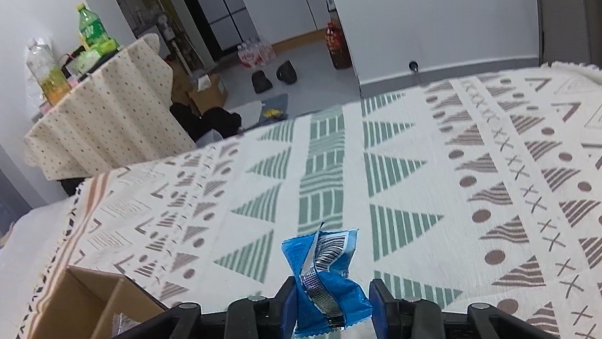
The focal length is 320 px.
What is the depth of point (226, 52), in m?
2.898
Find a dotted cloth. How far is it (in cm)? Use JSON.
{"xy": [113, 121], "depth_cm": 71.4}
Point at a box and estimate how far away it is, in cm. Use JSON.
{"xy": [75, 316], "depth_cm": 27.2}
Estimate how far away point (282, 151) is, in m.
0.472
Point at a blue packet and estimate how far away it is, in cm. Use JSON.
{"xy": [332, 303], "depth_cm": 13.1}
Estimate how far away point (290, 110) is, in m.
1.589
